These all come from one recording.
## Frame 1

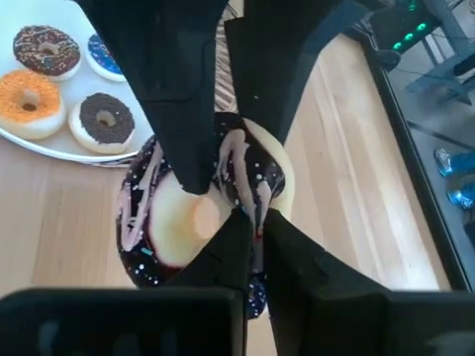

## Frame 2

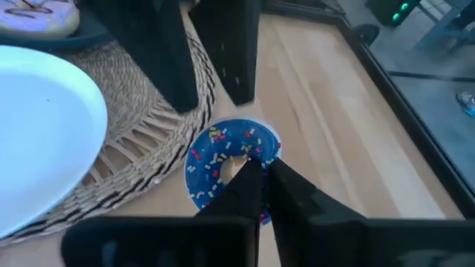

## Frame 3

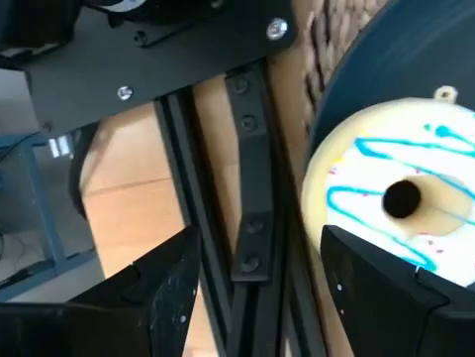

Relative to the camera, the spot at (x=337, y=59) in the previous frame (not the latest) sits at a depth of 0.454 m.
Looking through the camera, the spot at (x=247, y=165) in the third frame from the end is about 0.105 m away.
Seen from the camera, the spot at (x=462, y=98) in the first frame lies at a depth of 3.898 m.
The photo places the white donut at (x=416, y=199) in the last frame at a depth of 0.146 m.
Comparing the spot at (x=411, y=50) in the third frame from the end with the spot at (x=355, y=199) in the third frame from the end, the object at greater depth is the spot at (x=411, y=50) in the third frame from the end.
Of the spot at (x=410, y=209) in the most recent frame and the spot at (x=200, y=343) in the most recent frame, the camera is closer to the spot at (x=410, y=209) in the most recent frame.
